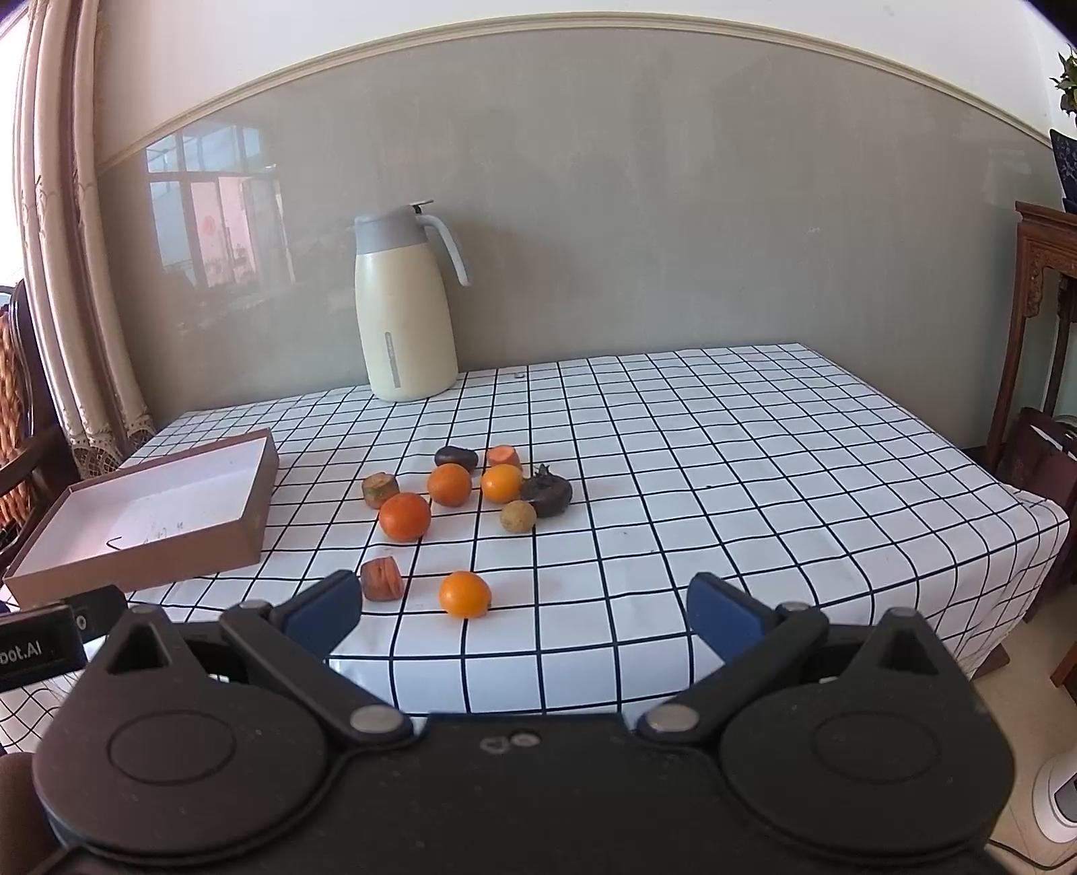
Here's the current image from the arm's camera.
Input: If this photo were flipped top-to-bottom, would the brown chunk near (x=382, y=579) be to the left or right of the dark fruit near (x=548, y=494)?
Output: left
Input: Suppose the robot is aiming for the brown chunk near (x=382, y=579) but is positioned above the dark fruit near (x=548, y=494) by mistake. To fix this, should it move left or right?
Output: left
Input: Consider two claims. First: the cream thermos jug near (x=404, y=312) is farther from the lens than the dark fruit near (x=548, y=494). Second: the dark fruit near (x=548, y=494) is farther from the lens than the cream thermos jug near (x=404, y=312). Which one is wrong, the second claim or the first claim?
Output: the second claim
